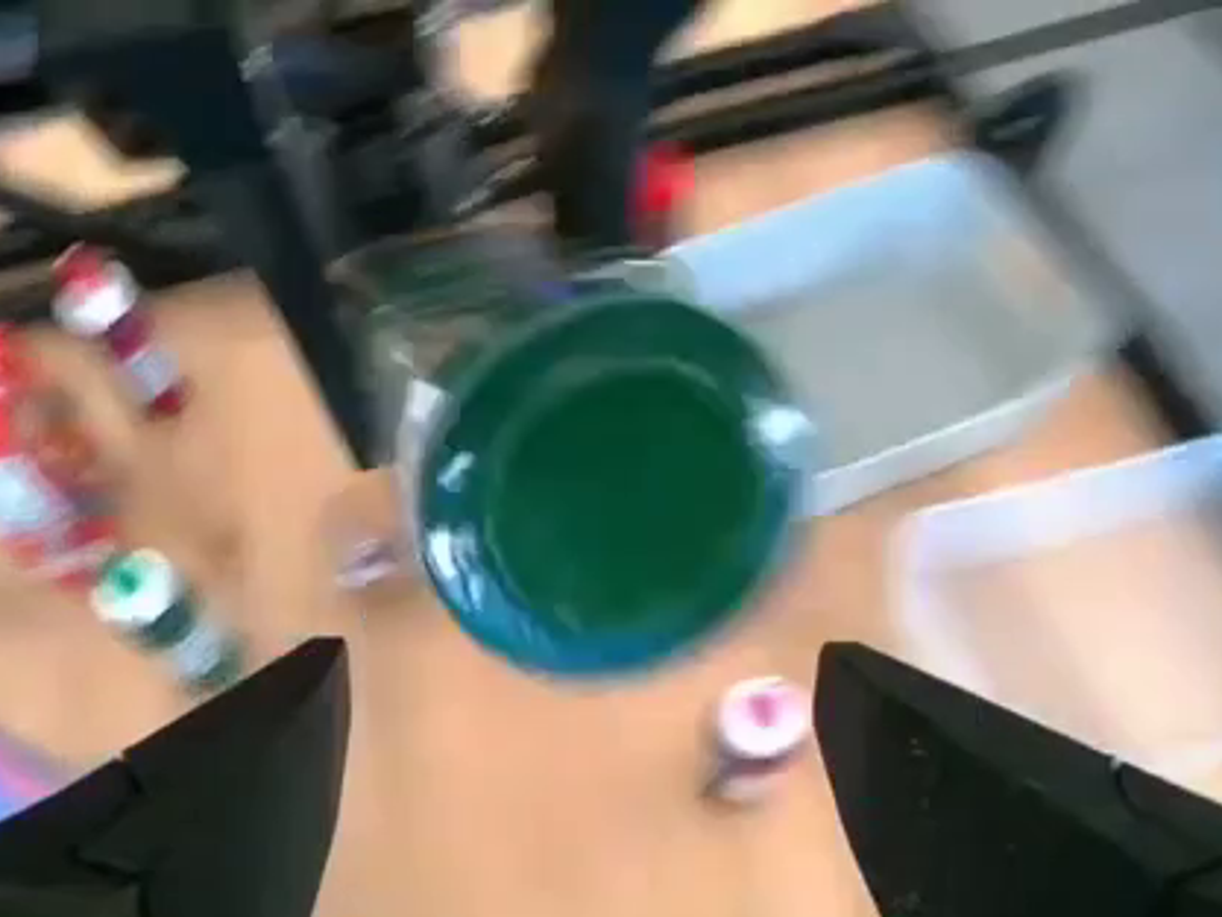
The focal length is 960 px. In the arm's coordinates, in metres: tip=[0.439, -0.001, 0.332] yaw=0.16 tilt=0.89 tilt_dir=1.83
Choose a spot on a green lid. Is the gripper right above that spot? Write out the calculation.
Green lid: at (602, 514)
Spot straight below the gripper: (594, 684)
Error right in the picture ≈ 0.001 m
Error up in the picture ≈ 0.015 m
Picture right, in the arm's axes = (cos(yaw), sin(yaw)) = (cos(0.16), sin(0.16)) = (0.987, 0.159)
Picture up, in the arm's axes = (-sin(yaw), cos(yaw)) = (-0.159, 0.987)
Move = error right * picture right + error up * picture up = 0.001 * (0.987, 0.159) + 0.015 * (-0.159, 0.987) = (-0.001, 0.015) m
New position = tip + move = (0.439, -0.001) + (-0.001, 0.015) = (0.438, 0.014) m
Distance to move = sqrt((-0.001)^2 + 0.015^2) = 0.015 m
Lined up (within 0.02 m)? 0.015 < 0.02, so yes
